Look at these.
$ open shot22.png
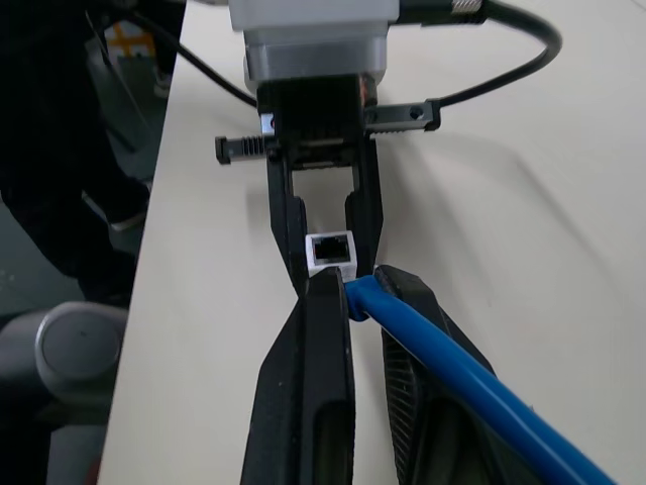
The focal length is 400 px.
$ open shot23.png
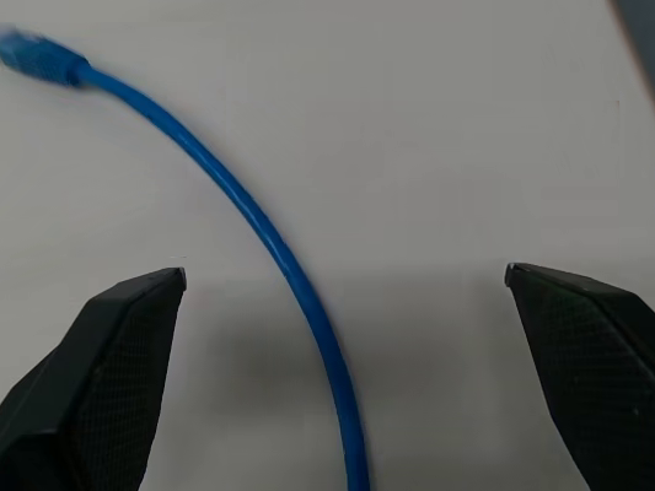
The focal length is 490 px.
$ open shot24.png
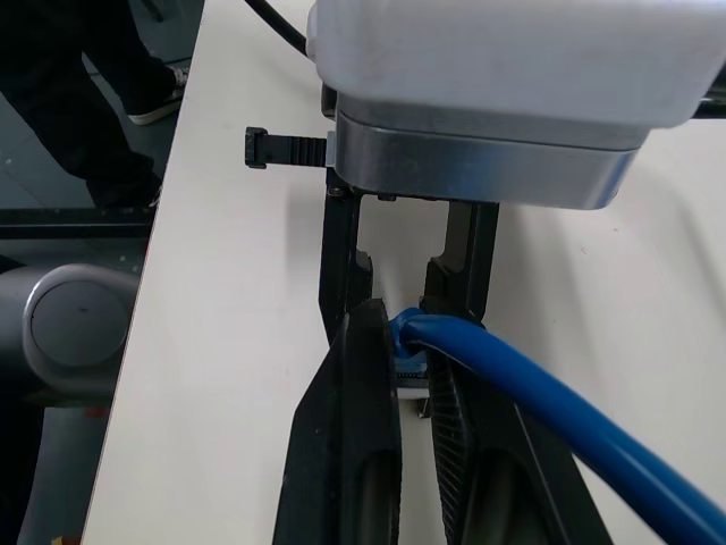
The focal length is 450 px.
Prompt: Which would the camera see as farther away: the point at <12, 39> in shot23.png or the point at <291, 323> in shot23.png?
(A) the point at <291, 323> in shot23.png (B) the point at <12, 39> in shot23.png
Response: B

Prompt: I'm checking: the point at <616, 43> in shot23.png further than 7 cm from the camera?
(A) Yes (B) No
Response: A

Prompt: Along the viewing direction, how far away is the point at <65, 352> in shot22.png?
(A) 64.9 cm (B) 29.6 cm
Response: B

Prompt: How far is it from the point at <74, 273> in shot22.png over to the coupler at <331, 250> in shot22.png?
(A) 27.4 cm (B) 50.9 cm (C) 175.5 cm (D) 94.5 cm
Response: D

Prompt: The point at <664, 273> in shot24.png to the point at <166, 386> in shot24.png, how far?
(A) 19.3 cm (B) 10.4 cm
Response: A

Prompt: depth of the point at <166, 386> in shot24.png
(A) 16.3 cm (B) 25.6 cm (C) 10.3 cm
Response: A

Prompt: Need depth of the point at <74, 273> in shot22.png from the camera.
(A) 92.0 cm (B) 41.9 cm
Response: A

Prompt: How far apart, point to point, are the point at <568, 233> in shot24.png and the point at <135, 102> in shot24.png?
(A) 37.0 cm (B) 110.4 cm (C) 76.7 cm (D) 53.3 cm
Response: B

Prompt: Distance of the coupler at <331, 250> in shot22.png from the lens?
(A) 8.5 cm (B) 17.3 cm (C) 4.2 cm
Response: B

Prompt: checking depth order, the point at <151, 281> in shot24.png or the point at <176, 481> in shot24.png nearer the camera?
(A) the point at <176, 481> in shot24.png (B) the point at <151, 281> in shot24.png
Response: A

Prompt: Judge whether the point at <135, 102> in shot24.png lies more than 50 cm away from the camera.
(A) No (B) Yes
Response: B

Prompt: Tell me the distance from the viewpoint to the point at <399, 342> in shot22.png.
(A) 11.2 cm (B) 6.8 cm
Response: B

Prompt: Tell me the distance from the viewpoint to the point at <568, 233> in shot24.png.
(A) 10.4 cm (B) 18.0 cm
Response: B

